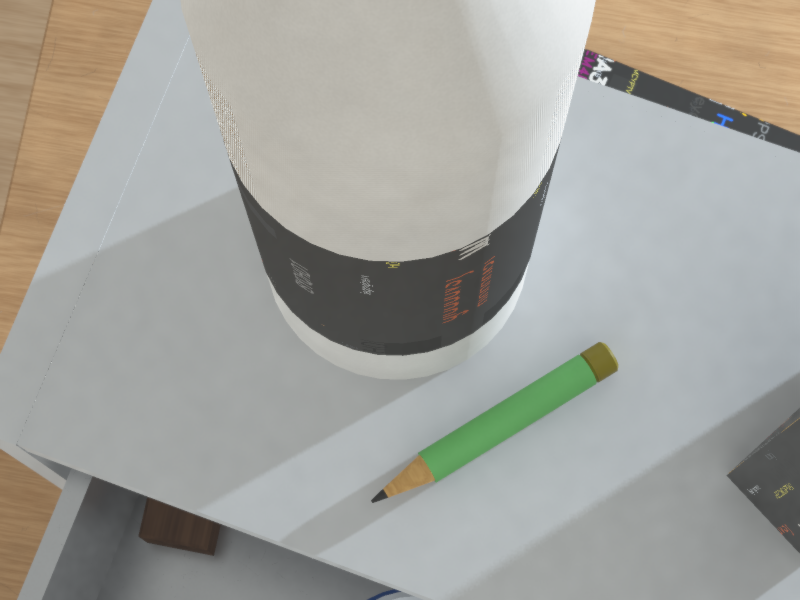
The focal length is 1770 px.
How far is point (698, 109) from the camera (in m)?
1.194
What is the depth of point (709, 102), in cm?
119.5
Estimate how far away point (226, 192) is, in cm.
60.1
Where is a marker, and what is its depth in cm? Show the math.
Location: (504, 419)
Edges: (371, 501), (612, 353)
Span in pixels = √((612 - 371)² + (501 - 353)²) = 283 px
Physical span ≈ 9.2 cm
Distance from the camera = focal length × physical span / span in pixels = 1770 × 9.2 / 283 = 57.5 cm
